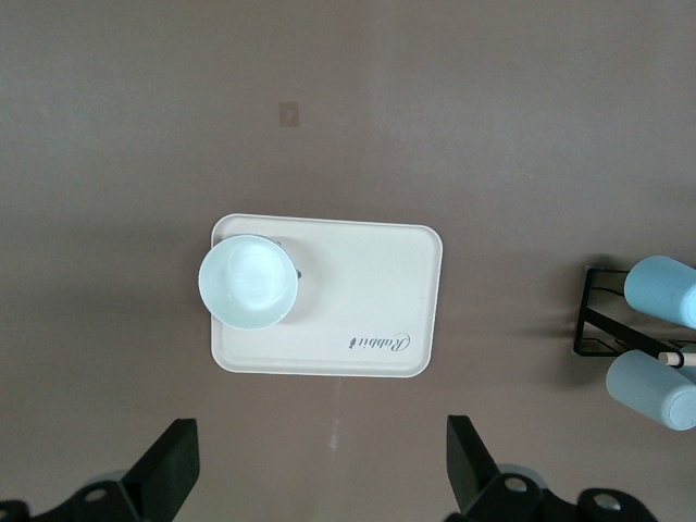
For this image, is point (531, 351) less than 300 mm away from the camera?
(a) Yes
(b) No
=> b
Any idea how far the tray at pixel (371, 293) is from point (592, 48)?
(a) 941 mm
(b) 4479 mm
(c) 2053 mm
(d) 431 mm
=> d
Range to the tray at pixel (371, 293)?
(a) 215 mm
(b) 586 mm
(c) 355 mm
(d) 968 mm
=> b
Work out how far point (94, 318) is from the camera's viewpoint.
(a) 567 mm
(b) 848 mm
=> a
Depth reading at point (592, 48)?
(a) 4459 mm
(b) 2210 mm
(c) 1095 mm
(d) 543 mm
=> d
Let me know the depth of point (345, 173).
(a) 369 mm
(b) 553 mm
=> b
How far are point (49, 249) and point (672, 54) from each other?
(a) 178 mm
(b) 857 mm
(c) 390 mm
(d) 81 mm
=> b
